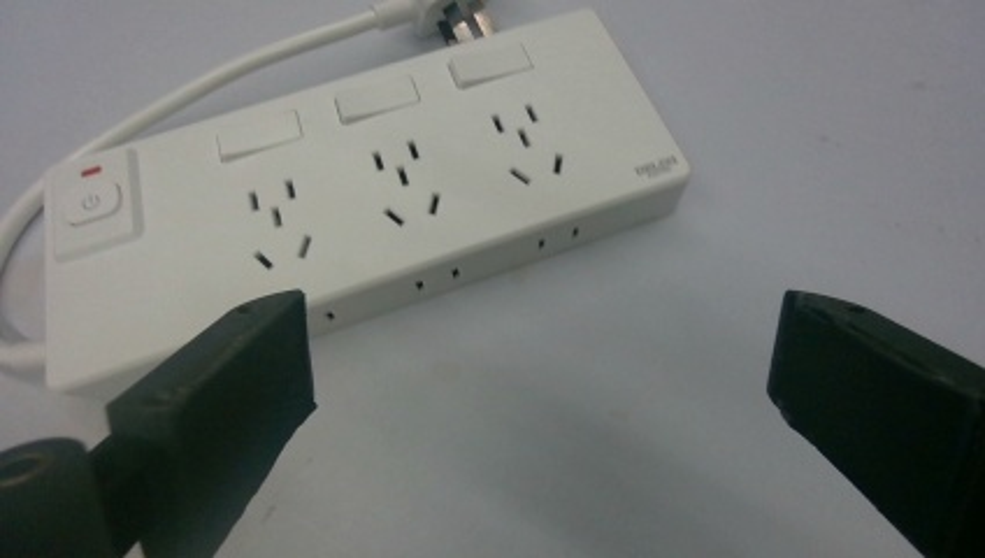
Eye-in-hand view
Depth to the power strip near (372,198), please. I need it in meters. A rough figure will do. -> 0.17 m
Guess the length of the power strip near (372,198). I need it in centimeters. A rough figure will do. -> 21 cm
